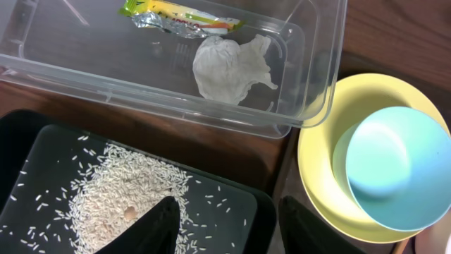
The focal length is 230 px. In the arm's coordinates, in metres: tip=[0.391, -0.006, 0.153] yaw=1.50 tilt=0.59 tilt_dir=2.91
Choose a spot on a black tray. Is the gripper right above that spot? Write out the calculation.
Black tray: at (32, 132)
Spot straight below the gripper: (210, 178)
Gap right in the picture ≈ -0.188 m
Gap up in the picture ≈ 0.045 m
Picture right, in the arm's axes = (cos(yaw), sin(yaw)) = (cos(1.50), sin(1.50)) = (0.071, 0.997)
Picture up, in the arm's axes = (-sin(yaw), cos(yaw)) = (-0.997, 0.071)
Move = gap right * picture right + gap up * picture up = -0.188 * (0.071, 0.997) + 0.045 * (-0.997, 0.071) = (-0.058, -0.184) m
Target = tip + move = (0.391, -0.006) + (-0.058, -0.184) = (0.333, -0.190) m
Distance to move = sqrt((-0.058)^2 + (-0.184)^2) = 0.193 m
Lined up (within 0.02 m)? 0.193 >= 0.02, so no
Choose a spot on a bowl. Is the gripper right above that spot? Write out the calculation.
Bowl: at (392, 159)
Spot straight below the gripper: (210, 178)
Gap right in the picture ≈ 0.216 m
Gap up in the picture ≈ 0.020 m
Picture right, in the arm's axes = (cos(yaw), sin(yaw)) = (cos(1.50), sin(1.50)) = (0.071, 0.997)
Picture up, in the arm's axes = (-sin(yaw), cos(yaw)) = (-0.997, 0.071)
Move = gap right * picture right + gap up * picture up = 0.216 * (0.071, 0.997) + 0.020 * (-0.997, 0.071) = (-0.005, 0.217) m
Target = tip + move = (0.391, -0.006) + (-0.005, 0.217) = (0.386, 0.211) m
Distance to move = sqrt((-0.005)^2 + 0.217^2) = 0.217 m
Lined up (within 0.02 m)? 0.217 >= 0.02, so no
